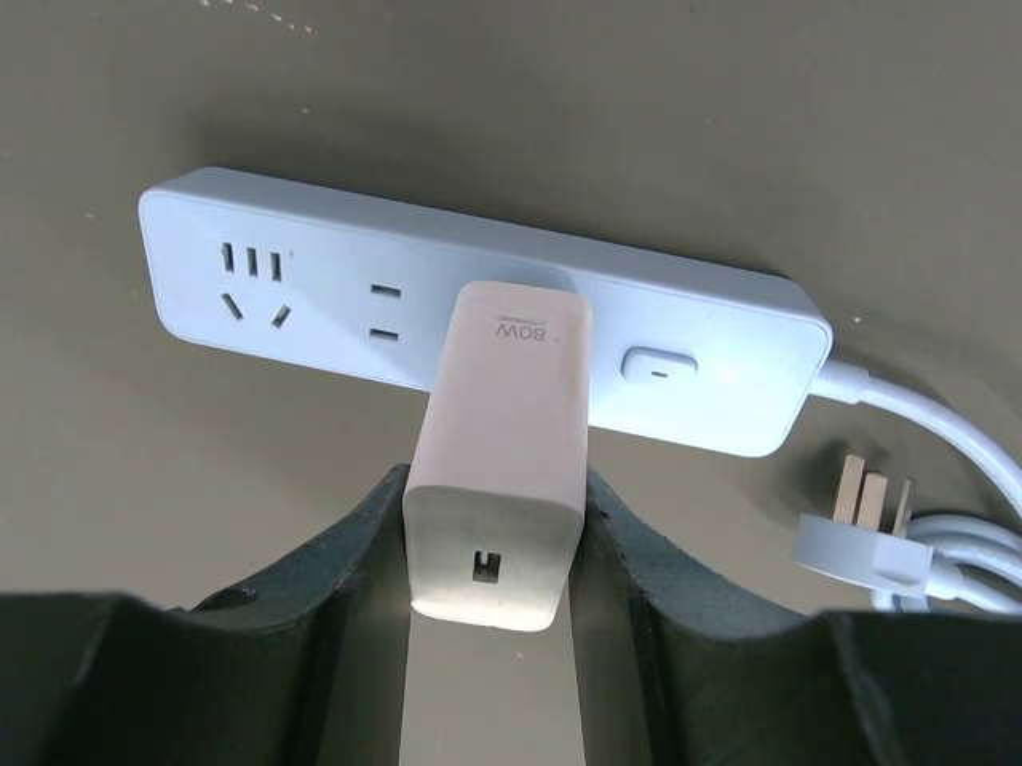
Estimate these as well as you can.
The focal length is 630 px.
### From the camera's view, which of right or left makes the statement 'the white power strip lies to the ___ of the white charger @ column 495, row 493' untrue?
right

### Of right or left, which half of the picture lacks the white power strip?
right

### With y measured upward from the image's bottom edge, is the y of the white power strip greater than the y of the white charger?
yes

